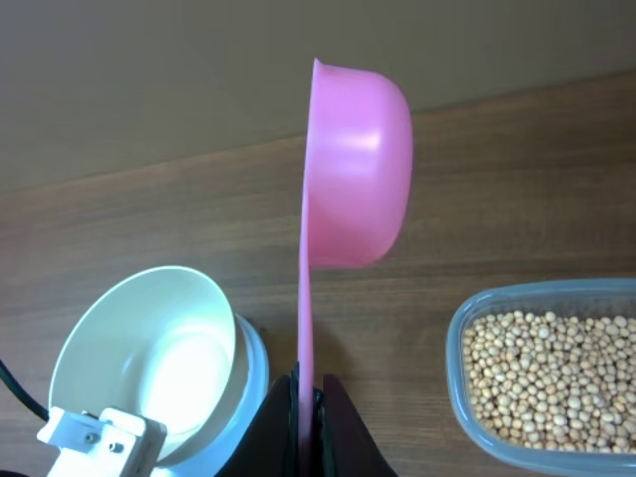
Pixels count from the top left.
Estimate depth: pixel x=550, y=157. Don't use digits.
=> four hundred fifty millimetres
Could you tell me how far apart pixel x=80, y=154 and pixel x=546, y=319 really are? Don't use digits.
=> six hundred fifty-two millimetres
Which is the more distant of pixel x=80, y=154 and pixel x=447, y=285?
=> pixel x=80, y=154
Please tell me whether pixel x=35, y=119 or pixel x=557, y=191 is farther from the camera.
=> pixel x=35, y=119
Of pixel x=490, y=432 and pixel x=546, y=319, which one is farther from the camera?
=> pixel x=546, y=319
